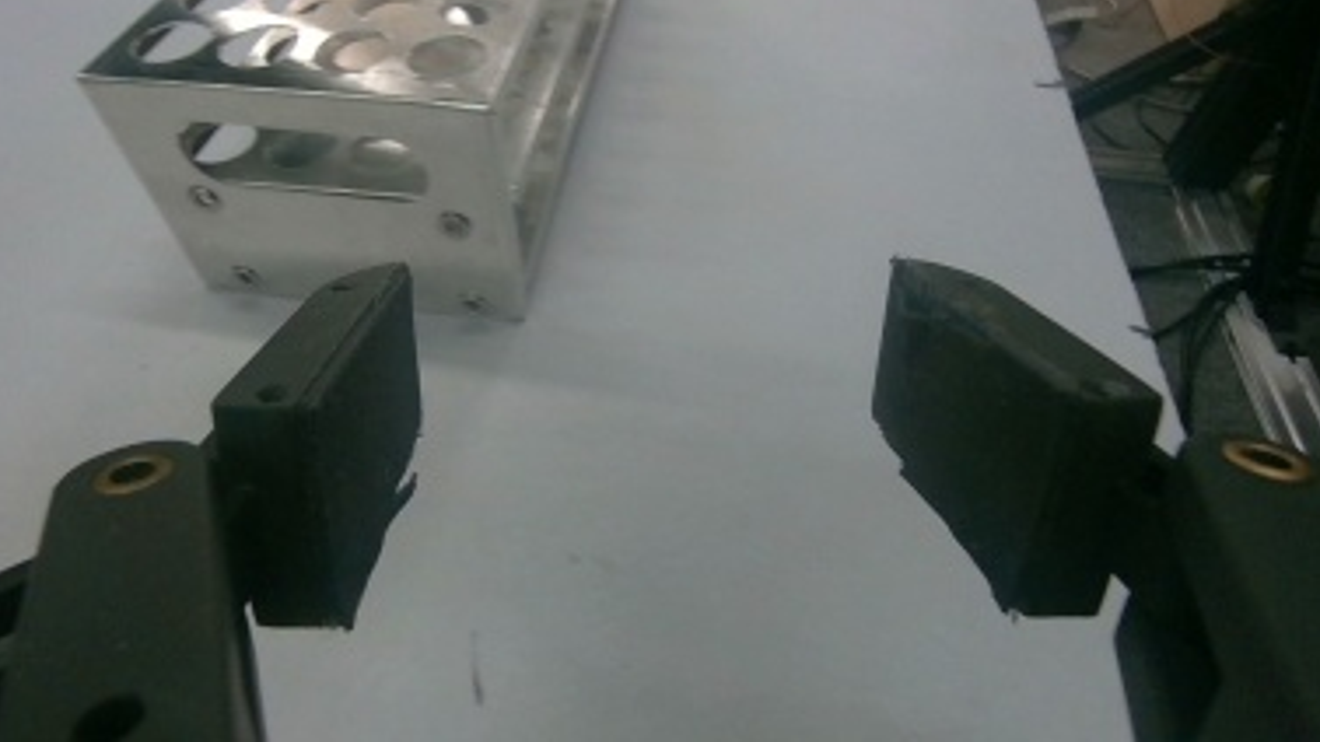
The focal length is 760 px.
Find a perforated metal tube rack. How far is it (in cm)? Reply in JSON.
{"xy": [341, 89], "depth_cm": 16.8}
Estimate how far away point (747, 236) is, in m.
0.240
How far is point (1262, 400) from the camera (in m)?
1.031
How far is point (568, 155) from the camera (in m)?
0.264
